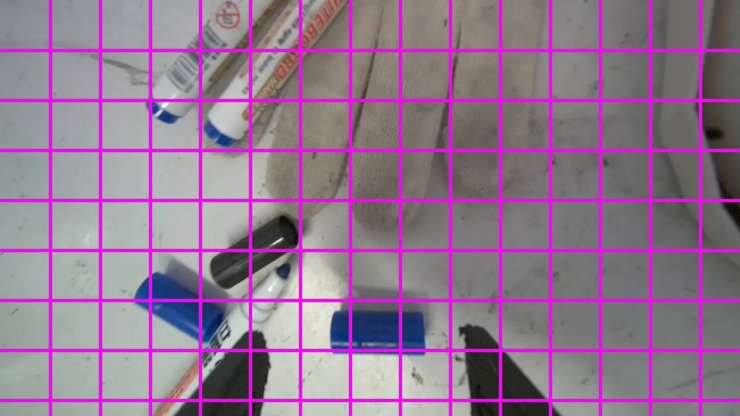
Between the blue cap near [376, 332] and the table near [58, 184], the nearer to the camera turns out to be the blue cap.
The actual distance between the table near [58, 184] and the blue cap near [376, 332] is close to 6 inches.
